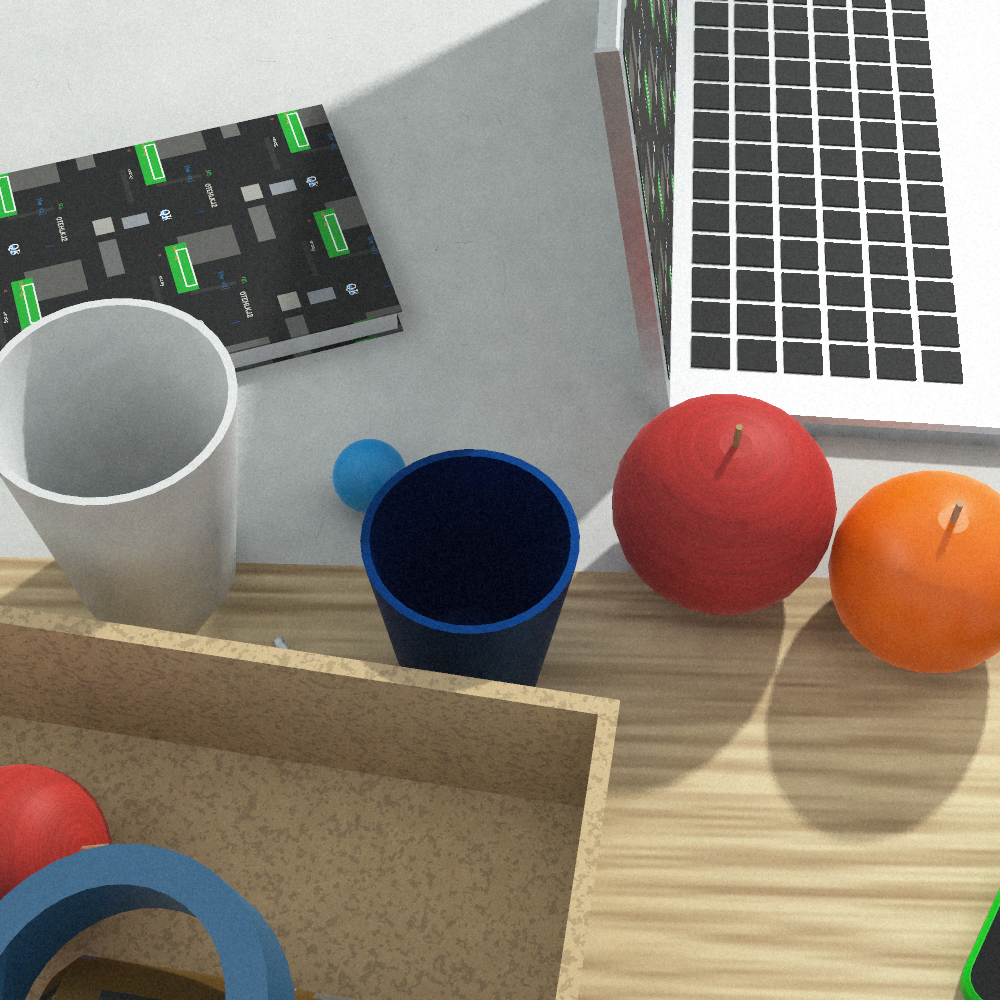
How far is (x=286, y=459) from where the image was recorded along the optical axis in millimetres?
692

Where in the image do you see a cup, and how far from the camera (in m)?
(471, 563), 0.628 m

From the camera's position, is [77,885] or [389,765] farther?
[389,765]

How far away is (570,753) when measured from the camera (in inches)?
22.47

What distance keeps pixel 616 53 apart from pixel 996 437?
25.0cm

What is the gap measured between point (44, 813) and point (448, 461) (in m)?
0.17

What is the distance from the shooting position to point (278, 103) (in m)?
0.81

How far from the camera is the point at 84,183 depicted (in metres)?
0.76

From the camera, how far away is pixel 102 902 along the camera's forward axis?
0.51 m

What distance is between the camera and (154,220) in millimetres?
746

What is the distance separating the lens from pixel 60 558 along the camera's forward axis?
1.971ft

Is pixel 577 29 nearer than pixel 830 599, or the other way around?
pixel 830 599

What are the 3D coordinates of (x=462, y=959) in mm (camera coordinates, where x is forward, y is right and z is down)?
(573, -13, 153)

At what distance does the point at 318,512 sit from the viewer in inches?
26.70

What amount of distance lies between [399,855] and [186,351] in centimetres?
19.0

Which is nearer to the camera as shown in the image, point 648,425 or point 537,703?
point 537,703

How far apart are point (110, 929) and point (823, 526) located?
0.927 ft

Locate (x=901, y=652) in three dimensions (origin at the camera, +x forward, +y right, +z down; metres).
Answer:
(0.605, 0.141, 0.054)
